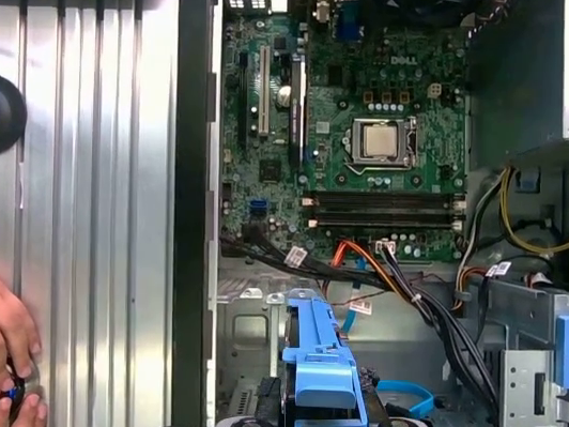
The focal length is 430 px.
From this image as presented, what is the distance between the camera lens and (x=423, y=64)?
429mm

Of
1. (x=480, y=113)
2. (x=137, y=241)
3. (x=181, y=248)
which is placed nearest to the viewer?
(x=181, y=248)

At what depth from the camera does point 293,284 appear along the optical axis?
378 mm

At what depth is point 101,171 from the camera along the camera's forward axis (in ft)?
1.46

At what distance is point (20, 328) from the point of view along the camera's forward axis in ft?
1.35

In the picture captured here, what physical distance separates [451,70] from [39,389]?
53.7cm

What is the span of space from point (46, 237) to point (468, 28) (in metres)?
0.48

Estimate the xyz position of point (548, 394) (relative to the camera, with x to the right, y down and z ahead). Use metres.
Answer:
(0.176, 0.120, 0.272)

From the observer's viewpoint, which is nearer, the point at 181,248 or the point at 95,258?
the point at 181,248

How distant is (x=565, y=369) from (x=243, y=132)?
327 mm

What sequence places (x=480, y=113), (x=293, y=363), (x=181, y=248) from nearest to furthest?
(x=293, y=363) → (x=181, y=248) → (x=480, y=113)

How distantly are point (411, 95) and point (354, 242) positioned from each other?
0.519ft

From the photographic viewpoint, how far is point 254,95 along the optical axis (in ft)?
1.39

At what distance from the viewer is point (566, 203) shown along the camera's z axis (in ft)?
1.40

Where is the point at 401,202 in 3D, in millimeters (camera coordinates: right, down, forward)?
(116, -10, 418)

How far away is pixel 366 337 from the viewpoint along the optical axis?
0.43 meters

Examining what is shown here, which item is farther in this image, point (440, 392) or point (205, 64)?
point (440, 392)

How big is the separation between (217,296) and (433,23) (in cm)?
29.7

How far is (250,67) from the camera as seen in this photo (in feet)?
1.40

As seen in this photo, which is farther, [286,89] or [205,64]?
[286,89]

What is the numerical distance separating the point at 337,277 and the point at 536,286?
173 mm

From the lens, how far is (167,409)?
1.432 ft

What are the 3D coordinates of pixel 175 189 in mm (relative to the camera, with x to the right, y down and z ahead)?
(-68, -15, 267)
